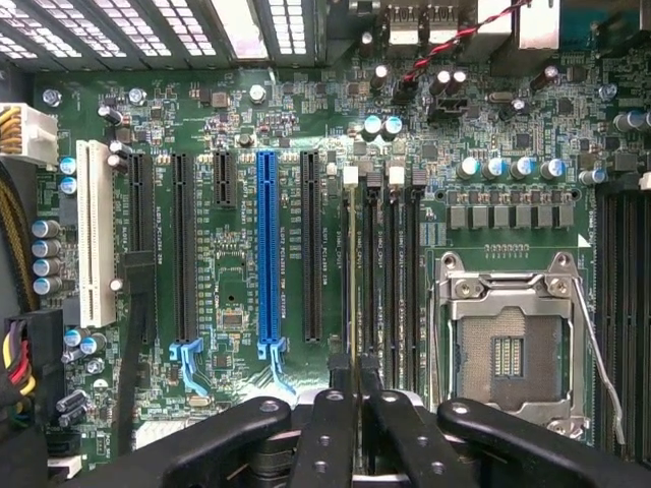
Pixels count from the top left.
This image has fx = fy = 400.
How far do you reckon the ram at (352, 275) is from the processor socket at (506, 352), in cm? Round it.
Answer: 8 centimeters
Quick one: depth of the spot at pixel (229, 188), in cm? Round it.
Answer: 19 centimeters
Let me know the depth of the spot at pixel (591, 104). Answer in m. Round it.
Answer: 0.19 meters
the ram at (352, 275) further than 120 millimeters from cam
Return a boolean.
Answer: true
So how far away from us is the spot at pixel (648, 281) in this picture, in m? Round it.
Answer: 0.19 meters
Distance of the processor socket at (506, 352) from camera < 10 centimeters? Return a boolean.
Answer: false
